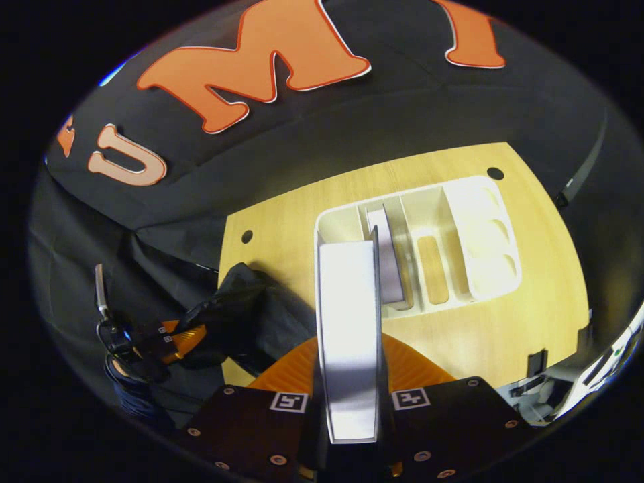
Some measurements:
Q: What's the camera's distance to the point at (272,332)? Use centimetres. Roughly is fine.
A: 50 centimetres.
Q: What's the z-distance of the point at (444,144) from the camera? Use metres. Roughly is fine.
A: 0.49 metres or so.
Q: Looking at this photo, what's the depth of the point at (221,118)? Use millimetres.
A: Looks like 345 millimetres.
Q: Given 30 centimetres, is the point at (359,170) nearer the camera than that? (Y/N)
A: N
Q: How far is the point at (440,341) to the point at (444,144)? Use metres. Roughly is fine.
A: roughly 0.60 metres
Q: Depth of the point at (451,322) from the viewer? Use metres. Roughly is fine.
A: The point at (451,322) sits about 0.37 metres away.
